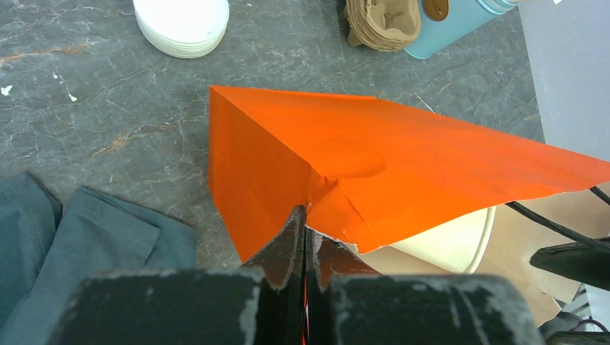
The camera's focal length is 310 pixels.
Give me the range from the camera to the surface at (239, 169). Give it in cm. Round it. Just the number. 22
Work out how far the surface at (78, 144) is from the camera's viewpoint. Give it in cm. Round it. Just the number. 29
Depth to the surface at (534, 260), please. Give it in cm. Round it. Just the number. 20
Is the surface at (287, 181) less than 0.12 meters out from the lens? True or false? False
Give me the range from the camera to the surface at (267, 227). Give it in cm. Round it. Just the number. 19
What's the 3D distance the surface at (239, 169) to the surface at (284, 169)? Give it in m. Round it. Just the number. 0.07
